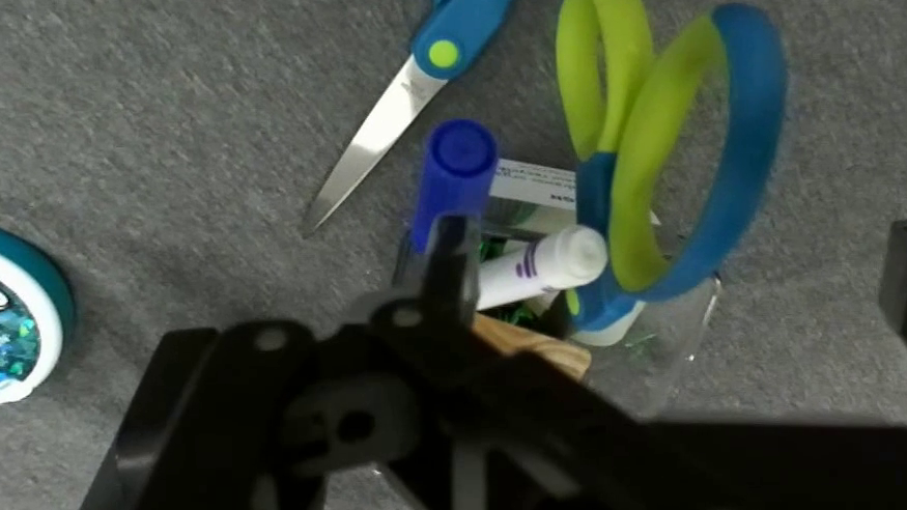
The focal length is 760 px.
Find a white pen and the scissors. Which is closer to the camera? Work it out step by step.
White pen: at (541, 272), depth ~ 20.3 cm
Scissors: at (635, 193), depth ~ 18.1 cm
Compare the depths: 18.1 < 20.3
Closer to the camera: scissors
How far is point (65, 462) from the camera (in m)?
0.342
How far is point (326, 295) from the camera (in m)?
0.316
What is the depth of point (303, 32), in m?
0.268
